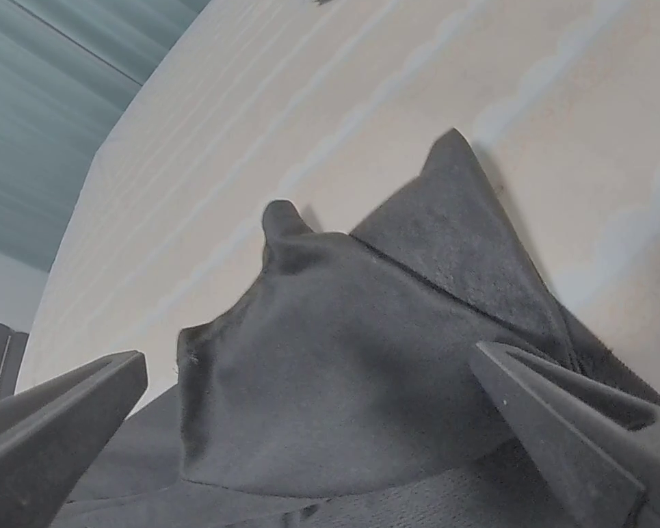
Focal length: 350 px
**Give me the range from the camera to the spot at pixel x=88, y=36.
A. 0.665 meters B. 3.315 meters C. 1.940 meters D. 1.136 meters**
D

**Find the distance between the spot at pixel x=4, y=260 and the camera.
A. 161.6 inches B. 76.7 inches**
B

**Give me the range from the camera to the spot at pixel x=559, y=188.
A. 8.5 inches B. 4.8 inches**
B

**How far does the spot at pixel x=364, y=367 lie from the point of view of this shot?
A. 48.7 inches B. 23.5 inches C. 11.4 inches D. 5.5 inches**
D

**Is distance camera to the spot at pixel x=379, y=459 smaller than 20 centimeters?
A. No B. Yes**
B

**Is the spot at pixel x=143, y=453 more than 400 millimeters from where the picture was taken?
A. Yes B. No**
B

